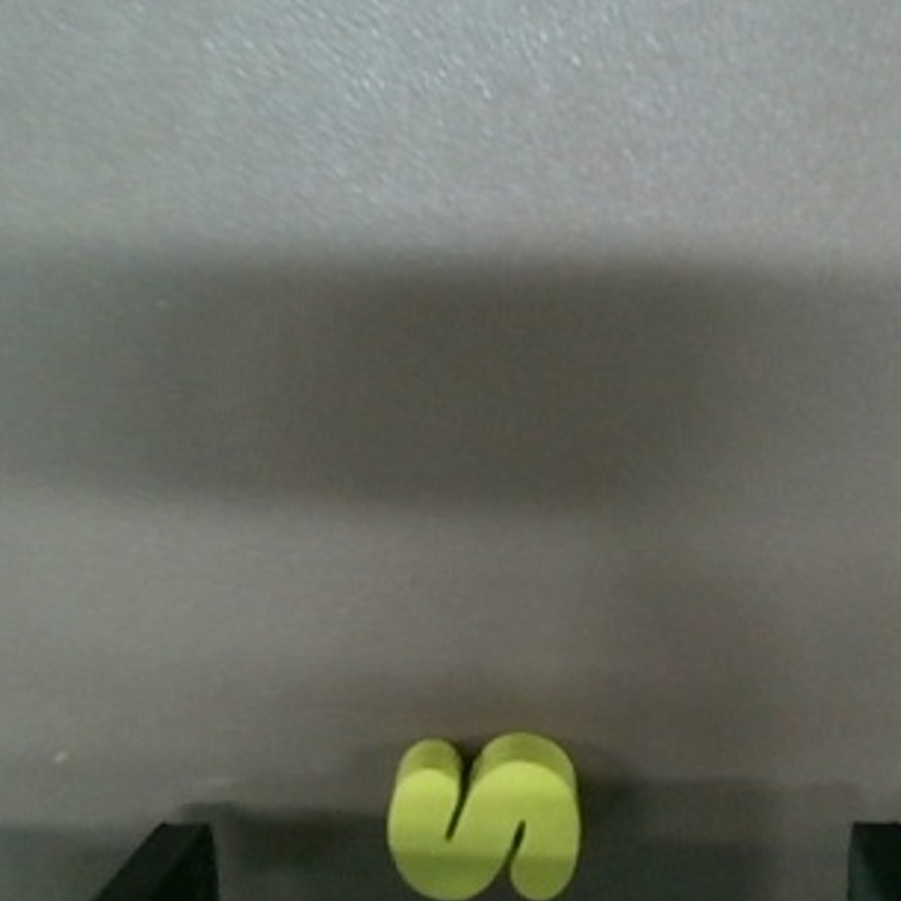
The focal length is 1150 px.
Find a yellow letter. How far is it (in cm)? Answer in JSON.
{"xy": [456, 834], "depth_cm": 14.5}
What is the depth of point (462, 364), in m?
0.141
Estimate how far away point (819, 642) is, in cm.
15.1
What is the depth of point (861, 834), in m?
0.145
